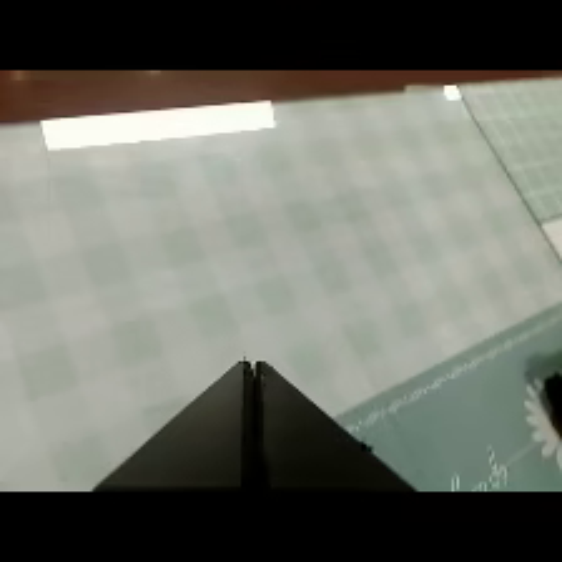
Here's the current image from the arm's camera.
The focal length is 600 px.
The actual distance between point (222, 247) and point (292, 264) is close to 8 cm.
The 3D distance between point (26, 171) and point (23, 422) comes to 22 cm.
In camera coordinates, point (495, 194) has a depth of 81 cm.
From the camera's viewpoint, the closer of point (457, 151) and point (355, 312) is point (355, 312).
Point (26, 171) has a depth from the camera of 52 cm.
Between point (222, 247) and point (23, 422), the one more in the foreground is point (23, 422).
